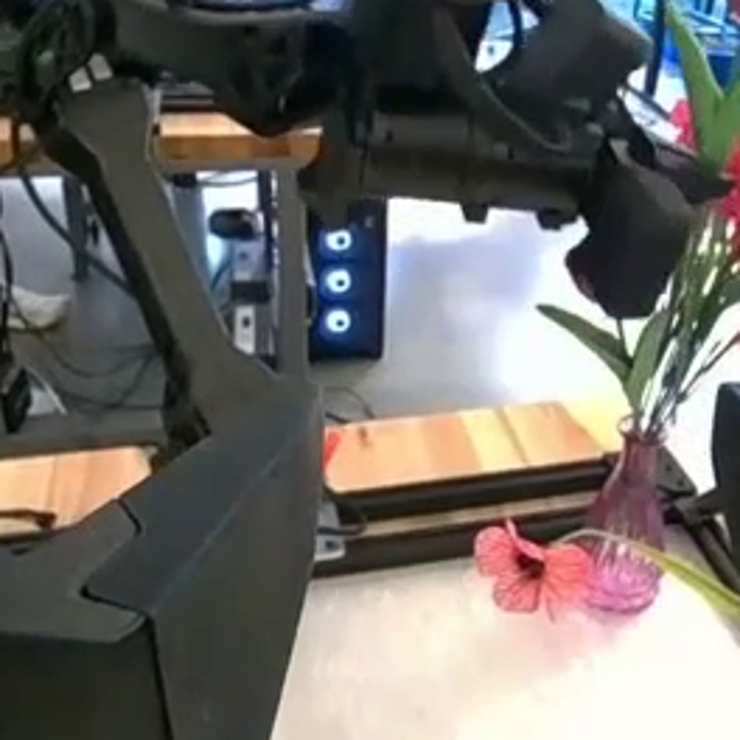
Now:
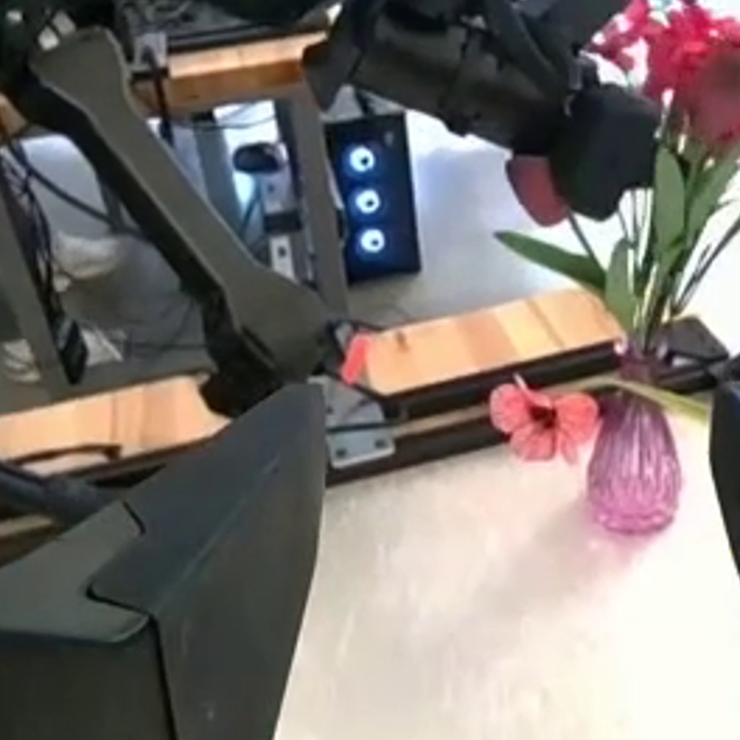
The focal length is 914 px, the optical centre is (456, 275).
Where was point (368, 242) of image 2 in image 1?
[333, 322]
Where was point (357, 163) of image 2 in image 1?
[333, 243]
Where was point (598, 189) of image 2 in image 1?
moved
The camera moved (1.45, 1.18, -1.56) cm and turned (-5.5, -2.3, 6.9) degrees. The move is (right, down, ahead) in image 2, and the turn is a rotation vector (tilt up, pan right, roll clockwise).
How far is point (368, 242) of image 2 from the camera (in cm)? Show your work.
In image 1: (333, 322)
Lens distortion: small
Without the rotation = (333, 322) rotated by (5.5, 2.3, -6.9) degrees = (371, 247)
Shift in y = 247 - 242 = 5 px, too small to triangulate
Estimated depth ~ 240.0 cm
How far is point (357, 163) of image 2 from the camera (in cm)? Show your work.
In image 1: (333, 243)
Lens distortion: small
Without the rotation = (333, 243) rotated by (5.5, 2.3, -6.9) degrees = (361, 168)
Shift in y = 168 - 163 = 5 px, too small to triangulate
Estimated depth ~ 230.0 cm
